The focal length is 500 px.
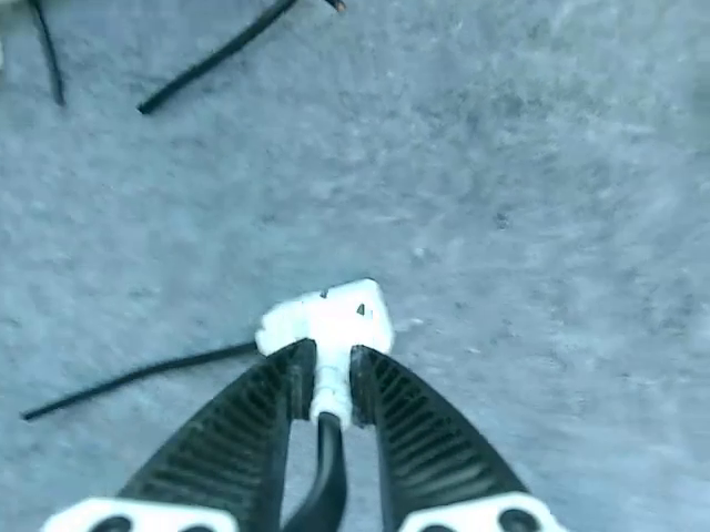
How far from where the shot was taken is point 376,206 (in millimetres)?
207

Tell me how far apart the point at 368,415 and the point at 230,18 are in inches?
6.60

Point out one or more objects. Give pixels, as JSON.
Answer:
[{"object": "white two-prong plug", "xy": [327, 315]}]

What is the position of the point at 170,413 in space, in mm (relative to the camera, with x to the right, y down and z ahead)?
(-96, 72, 245)

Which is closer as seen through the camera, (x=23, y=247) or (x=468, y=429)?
(x=468, y=429)

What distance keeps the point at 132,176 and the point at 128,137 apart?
0.65 inches

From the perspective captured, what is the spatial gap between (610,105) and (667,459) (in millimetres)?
146

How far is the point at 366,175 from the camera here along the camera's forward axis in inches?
8.07

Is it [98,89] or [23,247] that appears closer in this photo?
[98,89]

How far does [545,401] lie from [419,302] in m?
0.067

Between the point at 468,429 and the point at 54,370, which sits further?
the point at 54,370

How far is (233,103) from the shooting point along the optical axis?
20.8 centimetres

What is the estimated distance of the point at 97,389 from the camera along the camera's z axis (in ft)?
0.816

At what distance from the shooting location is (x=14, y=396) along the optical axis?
0.258 m

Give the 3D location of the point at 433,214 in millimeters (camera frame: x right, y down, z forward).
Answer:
(27, -21, 204)

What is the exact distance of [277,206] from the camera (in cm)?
21.4

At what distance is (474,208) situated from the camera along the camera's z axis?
0.659ft

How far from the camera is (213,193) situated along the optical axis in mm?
217
